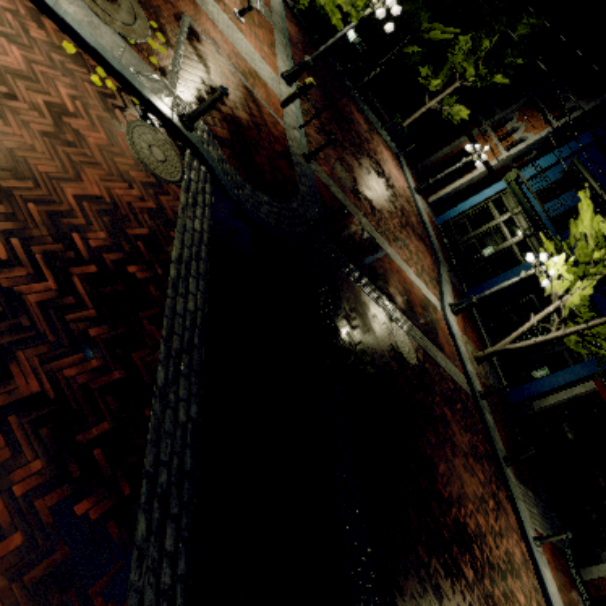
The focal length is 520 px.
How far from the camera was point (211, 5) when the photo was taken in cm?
1181

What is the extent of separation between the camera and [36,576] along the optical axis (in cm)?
328

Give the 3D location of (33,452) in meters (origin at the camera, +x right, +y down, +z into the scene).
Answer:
(-1.93, 1.06, 3.62)

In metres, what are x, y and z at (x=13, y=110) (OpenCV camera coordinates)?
(-2.93, -1.94, 5.00)

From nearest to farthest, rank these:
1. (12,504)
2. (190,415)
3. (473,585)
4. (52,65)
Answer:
(12,504) → (190,415) → (52,65) → (473,585)

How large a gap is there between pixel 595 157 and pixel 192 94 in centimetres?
2026

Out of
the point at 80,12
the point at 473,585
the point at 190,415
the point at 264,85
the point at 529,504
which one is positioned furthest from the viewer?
the point at 529,504

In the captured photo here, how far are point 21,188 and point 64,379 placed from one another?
1891 millimetres

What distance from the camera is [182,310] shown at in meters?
5.81

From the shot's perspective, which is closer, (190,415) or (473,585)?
(190,415)

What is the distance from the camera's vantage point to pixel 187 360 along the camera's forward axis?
548 centimetres

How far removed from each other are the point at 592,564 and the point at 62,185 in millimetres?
17423

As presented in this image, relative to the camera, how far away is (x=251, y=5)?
42.7 ft

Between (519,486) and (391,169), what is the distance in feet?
46.3

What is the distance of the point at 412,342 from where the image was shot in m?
12.9

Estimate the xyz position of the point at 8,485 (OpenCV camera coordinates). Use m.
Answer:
(-1.97, 1.21, 3.38)

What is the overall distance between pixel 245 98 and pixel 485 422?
10.6m

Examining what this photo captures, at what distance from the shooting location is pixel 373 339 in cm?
1068

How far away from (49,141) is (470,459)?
432 inches

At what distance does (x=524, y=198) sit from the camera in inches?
916

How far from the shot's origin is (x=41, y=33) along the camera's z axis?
5982 mm

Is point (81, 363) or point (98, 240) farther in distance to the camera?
point (98, 240)

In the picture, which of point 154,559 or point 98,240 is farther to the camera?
point 98,240
